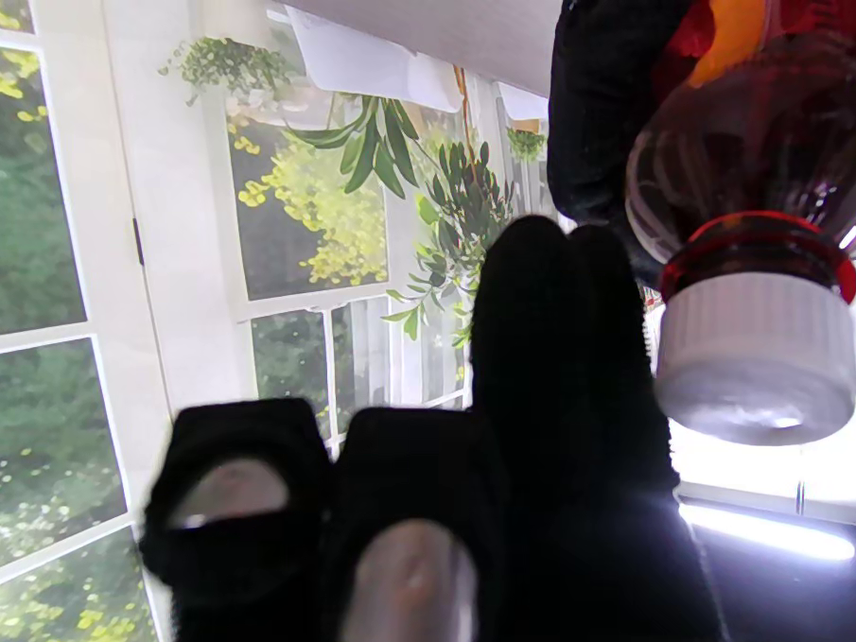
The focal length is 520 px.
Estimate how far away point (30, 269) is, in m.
0.38
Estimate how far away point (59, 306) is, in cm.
39.2
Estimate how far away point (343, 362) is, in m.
0.62
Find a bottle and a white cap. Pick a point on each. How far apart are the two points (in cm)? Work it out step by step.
Bottle: at (765, 181), depth ~ 10.2 cm
White cap: at (757, 343), depth ~ 8.5 cm
Offset across the image ~ 3.4 cm
Depth offset = 10.2 - 8.5 = 1.7 cm
Straight-line distance = sqrt(offset across the image**2 + depth offset**2) = sqrt(3.4**2 + 1.7**2) = 3.8 cm
